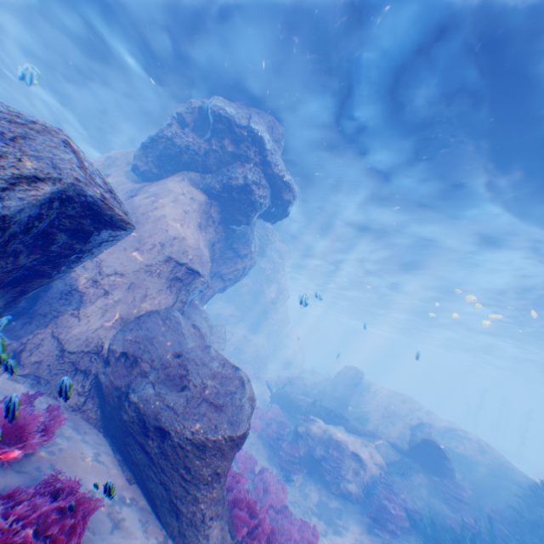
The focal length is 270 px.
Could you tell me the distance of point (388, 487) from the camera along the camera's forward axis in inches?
455

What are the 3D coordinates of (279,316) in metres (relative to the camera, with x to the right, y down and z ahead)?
(0.78, 4.83, 29.45)

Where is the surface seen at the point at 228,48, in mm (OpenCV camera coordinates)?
(-1577, -8036, 9797)

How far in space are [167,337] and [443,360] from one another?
75.2 m

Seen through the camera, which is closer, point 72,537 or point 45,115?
point 72,537

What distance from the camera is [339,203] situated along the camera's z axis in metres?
16.7

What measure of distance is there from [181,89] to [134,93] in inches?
128

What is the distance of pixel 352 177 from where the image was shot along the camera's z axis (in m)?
14.0

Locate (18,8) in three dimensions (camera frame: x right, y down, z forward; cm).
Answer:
(-1063, -1102, 1140)

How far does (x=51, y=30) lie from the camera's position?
11844 millimetres

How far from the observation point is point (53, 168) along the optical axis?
3336 millimetres

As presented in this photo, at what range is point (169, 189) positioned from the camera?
399 inches

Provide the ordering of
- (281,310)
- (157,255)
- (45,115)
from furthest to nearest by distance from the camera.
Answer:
(281,310) > (45,115) > (157,255)

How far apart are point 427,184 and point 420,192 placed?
0.66m

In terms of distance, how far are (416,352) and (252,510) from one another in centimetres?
954

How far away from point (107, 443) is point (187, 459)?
222 centimetres

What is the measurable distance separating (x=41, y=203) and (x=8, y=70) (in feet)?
68.2

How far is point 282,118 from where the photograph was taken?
1196 cm

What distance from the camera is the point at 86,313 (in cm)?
675

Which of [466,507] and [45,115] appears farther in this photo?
[45,115]

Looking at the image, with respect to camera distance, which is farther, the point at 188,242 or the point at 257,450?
the point at 257,450

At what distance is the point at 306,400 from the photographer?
17.4m

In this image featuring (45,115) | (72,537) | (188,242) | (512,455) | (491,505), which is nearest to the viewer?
(72,537)
